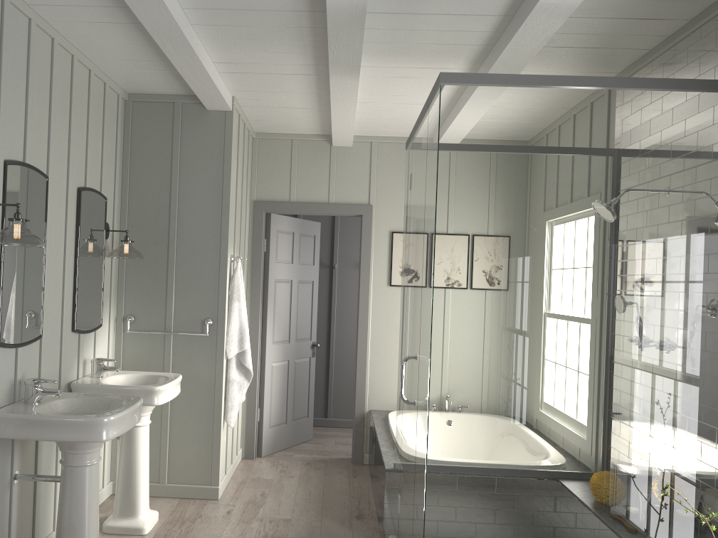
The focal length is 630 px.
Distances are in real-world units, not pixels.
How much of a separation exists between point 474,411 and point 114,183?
2.89 m

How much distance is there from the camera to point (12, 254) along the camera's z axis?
9.19 feet

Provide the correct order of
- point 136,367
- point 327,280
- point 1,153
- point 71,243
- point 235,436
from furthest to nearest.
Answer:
point 327,280, point 235,436, point 136,367, point 71,243, point 1,153

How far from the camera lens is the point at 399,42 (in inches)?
130

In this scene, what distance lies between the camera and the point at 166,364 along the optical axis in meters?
4.25

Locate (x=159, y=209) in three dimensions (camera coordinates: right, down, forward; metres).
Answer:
(-1.38, -0.41, 4.28)

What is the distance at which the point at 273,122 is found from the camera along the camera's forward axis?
499 cm

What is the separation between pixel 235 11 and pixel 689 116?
199 centimetres

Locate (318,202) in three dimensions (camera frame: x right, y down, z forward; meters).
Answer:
(-0.35, -0.56, 5.34)

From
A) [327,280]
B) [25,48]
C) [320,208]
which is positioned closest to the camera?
[25,48]

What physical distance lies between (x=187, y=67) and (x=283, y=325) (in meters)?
2.70

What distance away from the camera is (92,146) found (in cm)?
374

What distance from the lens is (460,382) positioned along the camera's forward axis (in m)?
2.46

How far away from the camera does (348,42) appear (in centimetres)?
305

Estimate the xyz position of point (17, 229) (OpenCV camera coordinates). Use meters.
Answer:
(-1.44, -0.17, 2.57)

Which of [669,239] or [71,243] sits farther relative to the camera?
[71,243]

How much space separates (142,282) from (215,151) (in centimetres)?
104

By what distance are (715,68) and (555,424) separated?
1670mm

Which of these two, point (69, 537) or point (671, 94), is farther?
point (69, 537)

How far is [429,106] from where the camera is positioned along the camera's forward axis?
2.77 m

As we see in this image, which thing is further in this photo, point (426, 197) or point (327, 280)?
point (327, 280)

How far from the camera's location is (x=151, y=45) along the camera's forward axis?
133 inches

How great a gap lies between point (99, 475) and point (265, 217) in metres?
2.45
